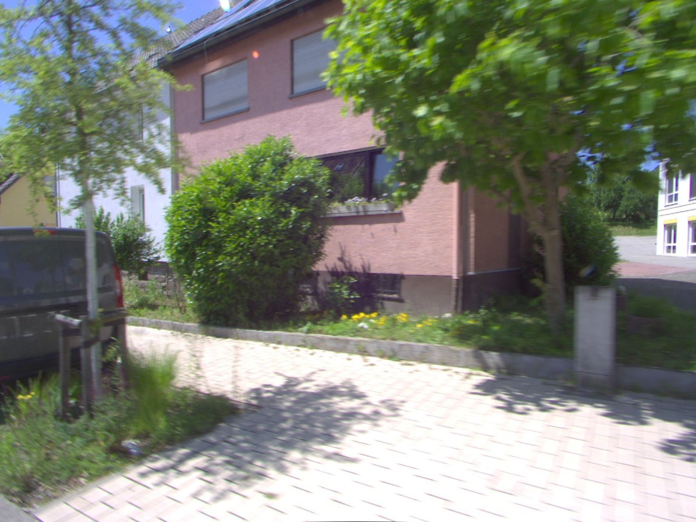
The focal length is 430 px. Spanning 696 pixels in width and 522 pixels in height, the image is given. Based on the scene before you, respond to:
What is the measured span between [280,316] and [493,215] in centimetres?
460

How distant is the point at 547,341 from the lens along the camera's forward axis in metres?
4.97

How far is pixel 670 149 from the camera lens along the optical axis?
14.7ft

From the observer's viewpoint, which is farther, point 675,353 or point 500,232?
point 500,232

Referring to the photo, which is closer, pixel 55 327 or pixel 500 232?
pixel 55 327

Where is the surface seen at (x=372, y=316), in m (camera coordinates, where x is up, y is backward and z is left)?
(-0.94, -7.45, -0.43)

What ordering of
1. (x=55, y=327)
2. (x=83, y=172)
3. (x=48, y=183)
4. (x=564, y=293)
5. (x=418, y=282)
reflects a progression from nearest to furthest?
1. (x=83, y=172)
2. (x=48, y=183)
3. (x=55, y=327)
4. (x=564, y=293)
5. (x=418, y=282)

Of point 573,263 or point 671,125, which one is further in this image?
point 573,263

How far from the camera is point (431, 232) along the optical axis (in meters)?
8.14

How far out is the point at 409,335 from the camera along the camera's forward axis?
612 cm

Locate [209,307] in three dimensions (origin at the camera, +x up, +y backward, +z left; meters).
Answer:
(-0.80, -7.74, 2.49)

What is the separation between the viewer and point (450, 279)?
7.86 meters

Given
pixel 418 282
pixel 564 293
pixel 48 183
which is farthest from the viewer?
pixel 418 282

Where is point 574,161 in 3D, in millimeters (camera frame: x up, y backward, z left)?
(1202, -5342, -2839)

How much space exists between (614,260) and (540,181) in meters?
5.63

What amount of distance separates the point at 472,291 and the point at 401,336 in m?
2.33

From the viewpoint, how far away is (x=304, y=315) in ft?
26.8

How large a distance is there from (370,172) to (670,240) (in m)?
32.7

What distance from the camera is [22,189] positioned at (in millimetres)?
23735

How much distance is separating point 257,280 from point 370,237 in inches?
108

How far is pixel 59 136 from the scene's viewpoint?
11.5 ft

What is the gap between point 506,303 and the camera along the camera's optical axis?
336 inches

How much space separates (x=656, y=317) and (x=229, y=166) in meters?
6.84
